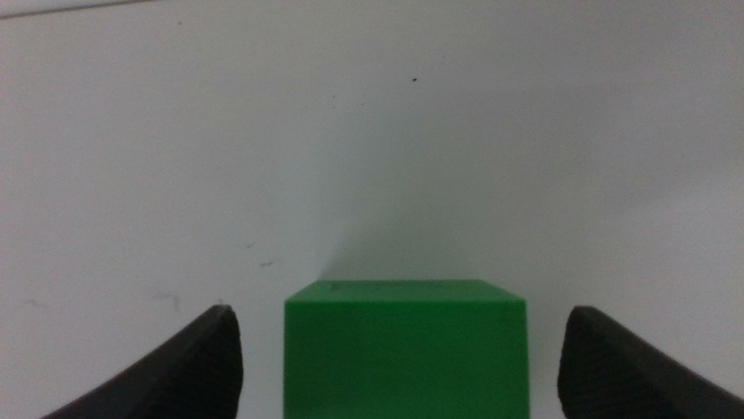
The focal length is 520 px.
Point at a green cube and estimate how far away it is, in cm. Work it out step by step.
Pixel: (407, 348)
Edge pixels: (285, 349), (526, 349)
Span in the image = 526 - 285 = 241 px
Real span ~ 5.5 cm
Distance = focal length * real span / span in the image = 520 * 5.5 / 241 = 11.9 cm
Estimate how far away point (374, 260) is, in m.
0.173
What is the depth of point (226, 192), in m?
0.176
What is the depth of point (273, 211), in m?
0.175
